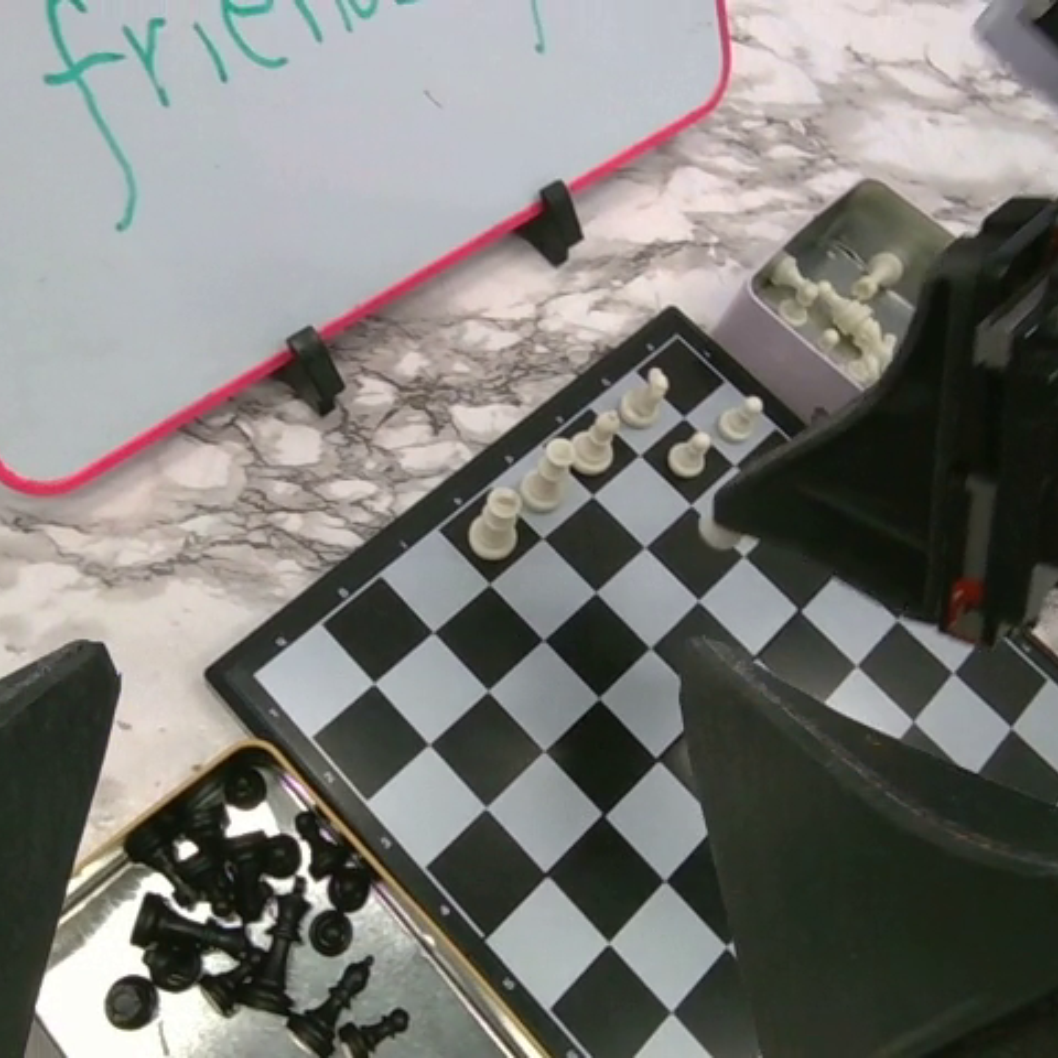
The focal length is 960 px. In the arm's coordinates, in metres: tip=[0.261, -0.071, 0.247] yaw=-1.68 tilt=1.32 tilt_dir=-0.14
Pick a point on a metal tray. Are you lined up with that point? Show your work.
Metal tray: pixel (428, 981)
Going straight down, the gripper lands at: (338, 853)
Gap right in the picture ~ 0.036 m
Gap up in the picture ~ -0.042 m
Picture right, in the arm's axes = (cos(yaw), sin(yaw)) = (cos(-1.68), sin(-1.68)) = (-0.109, -0.994)
Picture up, in the arm's axes = (-sin(yaw), cos(yaw)) = (0.994, -0.109)
Move = gap right * picture right + gap up * picture up = 0.036 * (-0.109, -0.994) + (-0.042) * (0.994, -0.109) = (-0.046, -0.031) m
Target = tip + move = (0.261, -0.071) + (-0.046, -0.031) = (0.215, -0.102) m
Distance to move = sqrt((-0.046)**2 + (-0.031)**2) = 0.055 m
Lined up (within 0.02 m)? 0.055 >= 0.02, so no
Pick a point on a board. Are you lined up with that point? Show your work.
Board: pixel (124, 186)
Going straight down, the gripper lands at: (338, 853)
Gap right in the picture ~ -0.092 m
Gap up in the picture ~ 0.224 m
Picture right, in the arm's axes = (cos(yaw), sin(yaw)) = (cos(-1.68), sin(-1.68)) = (-0.109, -0.994)
Picture up, in the arm's axes = (-sin(yaw), cos(yaw)) = (0.994, -0.109)
Move = gap right * picture right + gap up * picture up = -0.092 * (-0.109, -0.994) + 0.224 * (0.994, -0.109) = (0.233, 0.067) m
Target = tip + move = (0.261, -0.071) + (0.233, 0.067) = (0.494, -0.004) m
Distance to move = sqrt(0.233**2 + 0.067**2) = 0.242 m
Lined up (within 0.02 m)? 0.242 >= 0.02, so no
